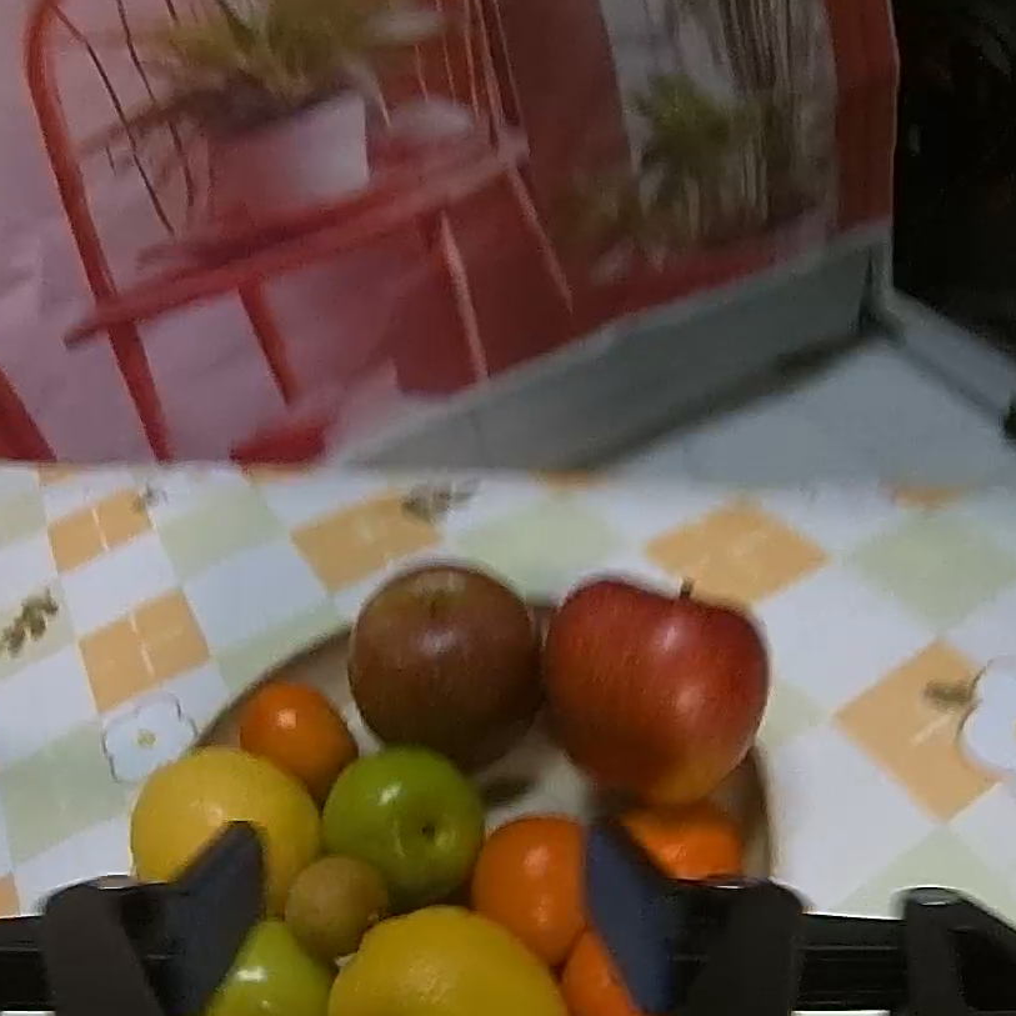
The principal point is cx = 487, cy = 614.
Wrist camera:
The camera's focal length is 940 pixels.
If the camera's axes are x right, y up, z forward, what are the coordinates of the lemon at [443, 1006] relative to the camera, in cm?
(0.4, -8.8, 20.0)
